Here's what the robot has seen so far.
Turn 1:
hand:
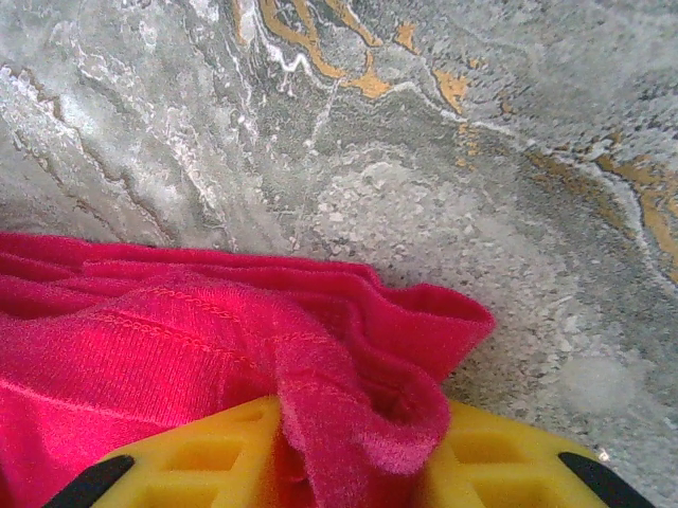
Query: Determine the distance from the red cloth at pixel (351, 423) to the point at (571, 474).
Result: approx. 3.2 centimetres
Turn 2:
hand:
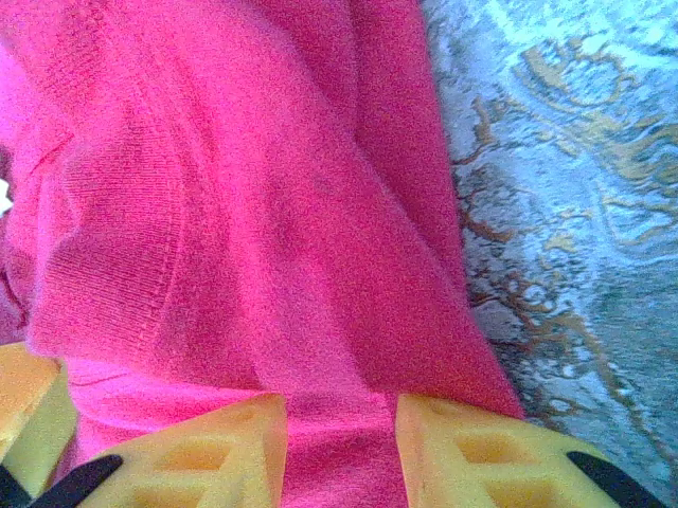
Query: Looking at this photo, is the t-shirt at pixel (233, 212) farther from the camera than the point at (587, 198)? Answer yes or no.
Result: yes
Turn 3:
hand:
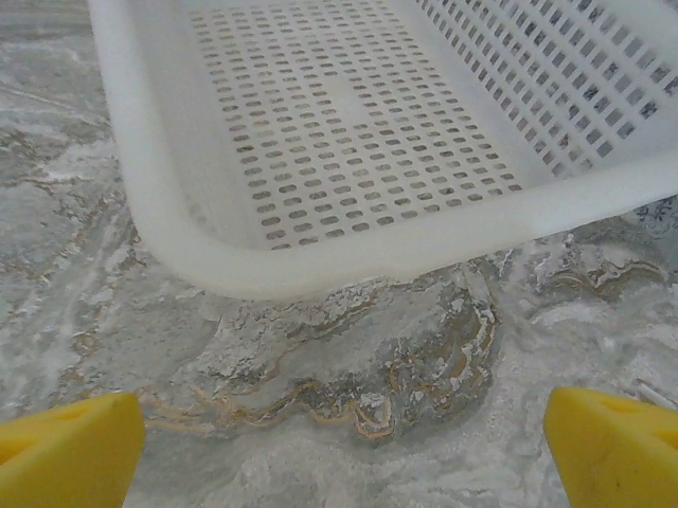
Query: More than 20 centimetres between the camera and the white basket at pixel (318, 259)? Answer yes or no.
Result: no
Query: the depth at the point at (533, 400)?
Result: approx. 20.5 centimetres
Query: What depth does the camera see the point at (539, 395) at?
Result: approx. 20.7 centimetres
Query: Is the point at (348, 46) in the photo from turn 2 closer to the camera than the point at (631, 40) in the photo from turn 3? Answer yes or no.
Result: yes
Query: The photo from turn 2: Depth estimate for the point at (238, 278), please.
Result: approx. 9.6 centimetres
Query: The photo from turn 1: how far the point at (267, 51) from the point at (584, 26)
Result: approx. 5.9 centimetres
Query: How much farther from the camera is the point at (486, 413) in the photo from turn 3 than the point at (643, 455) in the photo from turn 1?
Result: 12.5 centimetres
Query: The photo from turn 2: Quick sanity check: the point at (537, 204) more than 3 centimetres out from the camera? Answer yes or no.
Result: yes
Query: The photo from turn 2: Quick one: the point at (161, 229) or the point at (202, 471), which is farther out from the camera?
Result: the point at (161, 229)
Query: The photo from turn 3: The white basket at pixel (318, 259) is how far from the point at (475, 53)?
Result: approx. 26.8 centimetres
